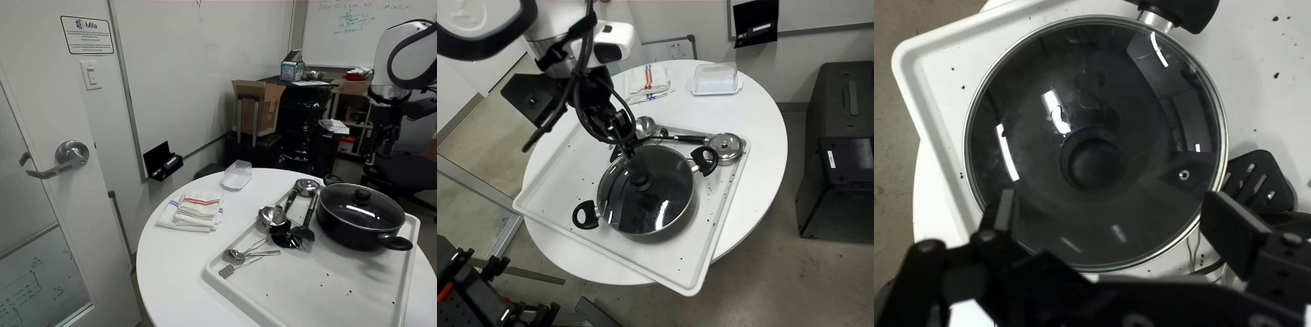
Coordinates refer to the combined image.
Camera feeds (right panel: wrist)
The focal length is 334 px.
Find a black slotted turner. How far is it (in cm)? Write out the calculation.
Pixel: (1254, 181)
Edges: (1238, 157), (1271, 212)
Size in the image = sqrt((1271 - 1238)^2 + (212 - 157)^2) = 64 px
Actual size ≈ 7.8 cm
Distance from the camera = focal length * actual size / size in the image = 334 * 7.8 / 64 = 40.7 cm
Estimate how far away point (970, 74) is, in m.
0.444
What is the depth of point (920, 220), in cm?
50.4
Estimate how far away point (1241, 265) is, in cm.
13.0
